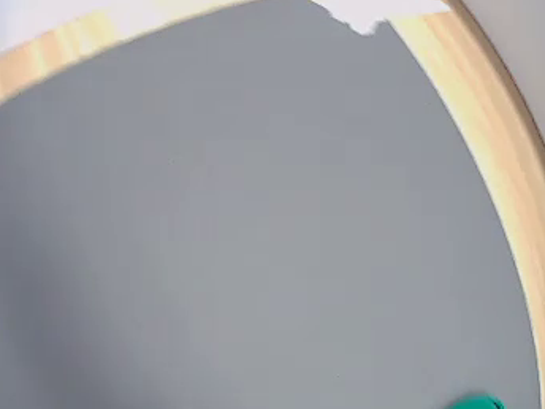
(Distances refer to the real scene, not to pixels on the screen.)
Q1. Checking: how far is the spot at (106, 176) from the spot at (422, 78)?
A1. about 183 mm

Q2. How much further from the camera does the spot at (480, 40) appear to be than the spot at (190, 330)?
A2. about 91 mm

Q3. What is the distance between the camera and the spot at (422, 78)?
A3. about 239 mm

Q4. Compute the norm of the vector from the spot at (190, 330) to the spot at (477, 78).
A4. about 240 mm

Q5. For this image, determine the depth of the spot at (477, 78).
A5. about 255 mm

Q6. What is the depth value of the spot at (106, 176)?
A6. about 185 mm

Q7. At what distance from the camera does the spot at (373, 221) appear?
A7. about 209 mm

